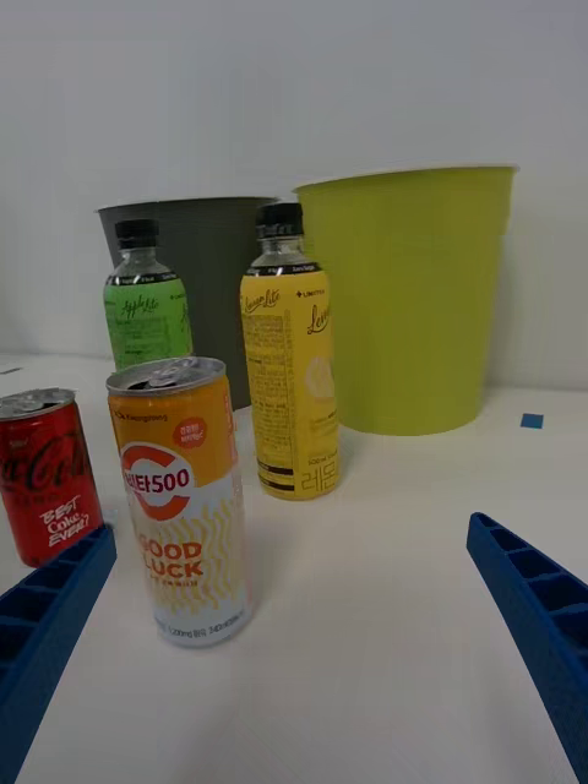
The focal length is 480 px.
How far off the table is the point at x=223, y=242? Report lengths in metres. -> 0.185 meters
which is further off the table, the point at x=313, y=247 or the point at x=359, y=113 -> the point at x=359, y=113
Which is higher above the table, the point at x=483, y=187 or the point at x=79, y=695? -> the point at x=483, y=187
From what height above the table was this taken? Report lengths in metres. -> 0.189 meters
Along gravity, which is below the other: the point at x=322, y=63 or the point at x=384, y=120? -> the point at x=384, y=120
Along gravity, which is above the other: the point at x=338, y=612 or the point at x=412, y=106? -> the point at x=412, y=106
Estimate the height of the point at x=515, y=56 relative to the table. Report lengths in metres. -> 0.338 meters
